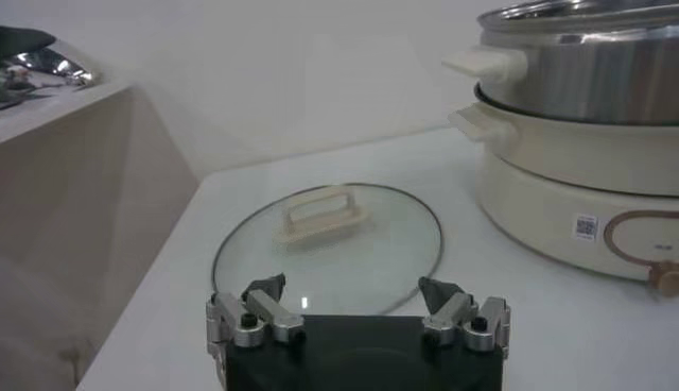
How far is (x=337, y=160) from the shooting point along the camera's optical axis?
0.64 meters

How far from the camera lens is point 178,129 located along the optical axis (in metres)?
0.66

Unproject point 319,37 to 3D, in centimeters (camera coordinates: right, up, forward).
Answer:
(-3.7, 27.3, 59.8)

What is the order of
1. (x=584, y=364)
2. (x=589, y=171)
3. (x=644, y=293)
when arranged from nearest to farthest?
(x=584, y=364) → (x=589, y=171) → (x=644, y=293)

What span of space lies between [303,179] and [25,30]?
477mm

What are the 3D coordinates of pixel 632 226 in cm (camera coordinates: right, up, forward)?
(23.2, -2.4, 27.5)

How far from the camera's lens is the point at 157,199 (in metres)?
0.72

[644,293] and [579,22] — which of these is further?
[644,293]

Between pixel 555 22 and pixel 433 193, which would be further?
pixel 433 193

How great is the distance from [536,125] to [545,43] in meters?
0.07

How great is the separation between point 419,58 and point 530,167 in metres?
0.38

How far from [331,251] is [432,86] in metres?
0.40

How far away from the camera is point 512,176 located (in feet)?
1.13

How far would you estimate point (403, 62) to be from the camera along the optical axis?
62.8 cm

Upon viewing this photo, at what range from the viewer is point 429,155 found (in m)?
0.59

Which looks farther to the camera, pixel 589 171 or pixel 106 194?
pixel 106 194

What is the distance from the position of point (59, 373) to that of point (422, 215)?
3.715ft

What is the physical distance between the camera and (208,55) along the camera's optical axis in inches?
23.59

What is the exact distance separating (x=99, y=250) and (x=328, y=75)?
632mm

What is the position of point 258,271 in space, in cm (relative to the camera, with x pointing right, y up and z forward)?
(-9.7, -8.7, 40.9)

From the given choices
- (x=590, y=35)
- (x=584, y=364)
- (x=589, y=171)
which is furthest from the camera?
(x=589, y=171)

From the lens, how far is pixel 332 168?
617 millimetres

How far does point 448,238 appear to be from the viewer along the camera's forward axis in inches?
15.97
